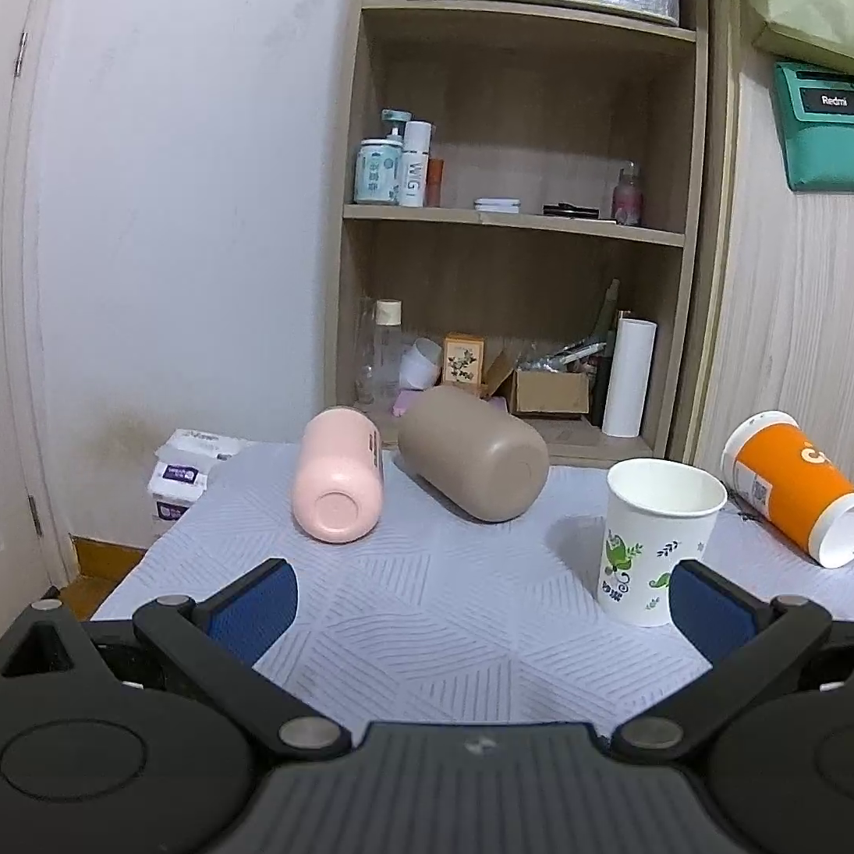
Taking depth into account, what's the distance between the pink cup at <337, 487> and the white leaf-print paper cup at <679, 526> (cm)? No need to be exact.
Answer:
20 cm
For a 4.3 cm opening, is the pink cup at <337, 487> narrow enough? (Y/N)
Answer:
N
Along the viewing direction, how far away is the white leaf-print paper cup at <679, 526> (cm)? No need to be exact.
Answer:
28 cm
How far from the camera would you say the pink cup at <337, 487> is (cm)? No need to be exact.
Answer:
34 cm
